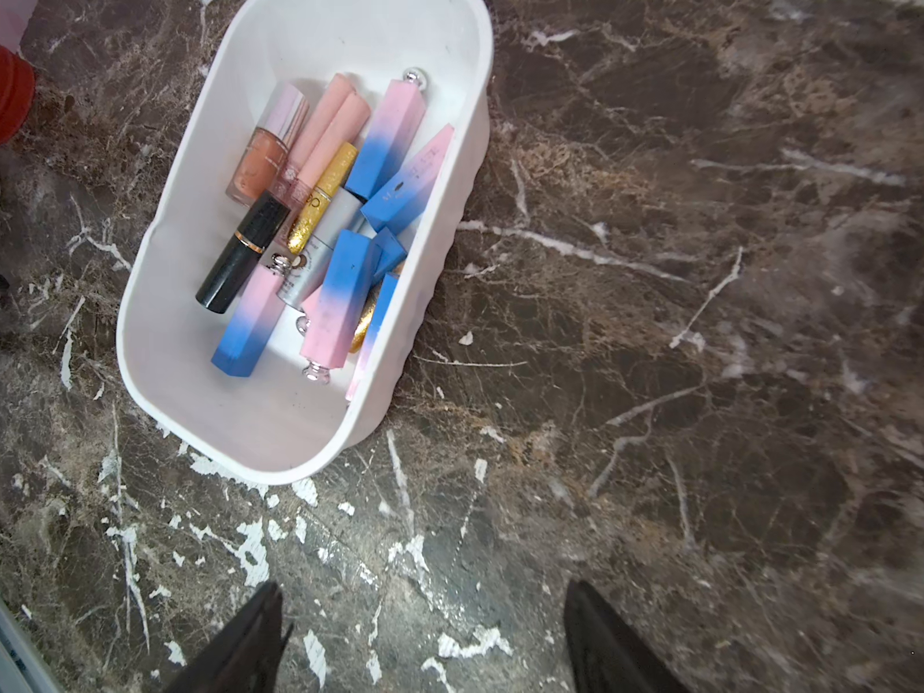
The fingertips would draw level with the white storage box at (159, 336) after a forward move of 5.9 inches.
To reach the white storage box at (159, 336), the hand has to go left.
